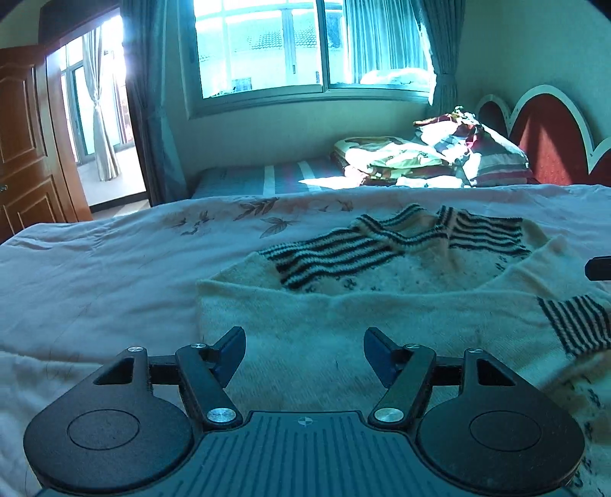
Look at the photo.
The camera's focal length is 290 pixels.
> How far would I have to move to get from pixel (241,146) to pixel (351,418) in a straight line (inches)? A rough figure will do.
73 inches
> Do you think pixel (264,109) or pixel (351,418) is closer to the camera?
pixel (351,418)
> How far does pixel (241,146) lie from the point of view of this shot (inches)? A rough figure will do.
66 inches
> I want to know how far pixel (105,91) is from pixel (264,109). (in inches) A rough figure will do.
105 inches
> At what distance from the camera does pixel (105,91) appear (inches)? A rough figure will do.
95 inches
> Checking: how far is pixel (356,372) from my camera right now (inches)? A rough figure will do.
7 inches
